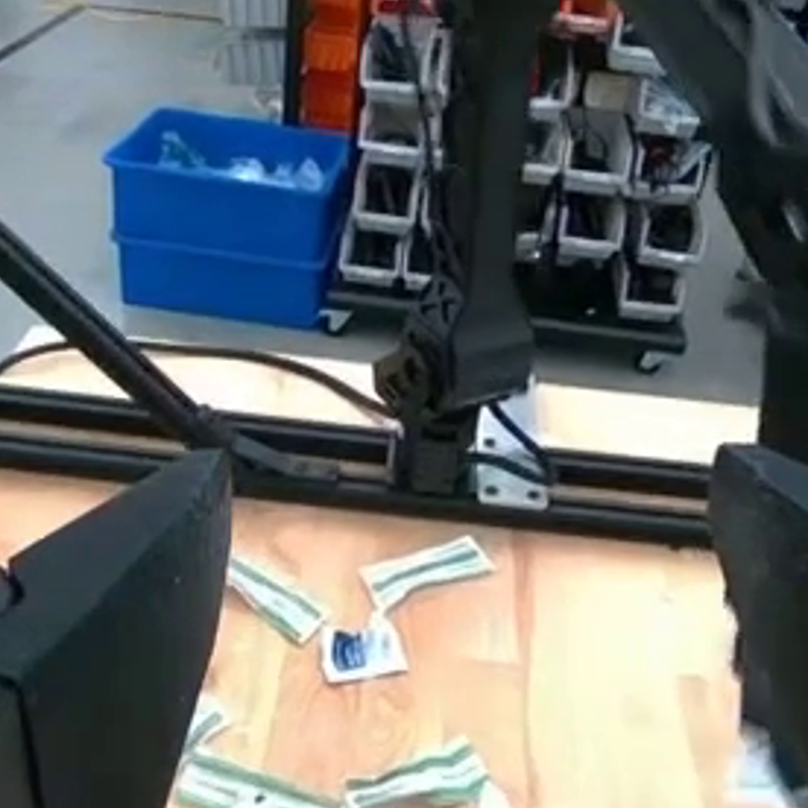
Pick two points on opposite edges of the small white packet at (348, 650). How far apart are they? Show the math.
True size ≈ 5.0 cm
Endpoints: (320, 655), (400, 641)
Size in the image = √((400 − 320)² + (655 − 641)²) = 81 px
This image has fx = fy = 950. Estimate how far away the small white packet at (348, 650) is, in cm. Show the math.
Distance = focal length × true size / size in the image = 950 × 5.0 / 81 = 58.6 cm
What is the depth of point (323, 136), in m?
2.536
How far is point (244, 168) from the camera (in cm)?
257.4
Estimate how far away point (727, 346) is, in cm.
264.3
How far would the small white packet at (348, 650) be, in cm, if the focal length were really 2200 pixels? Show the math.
Distance = focal length × true size / size in the image = 2200 × 5.0 / 81 = 135.8 cm
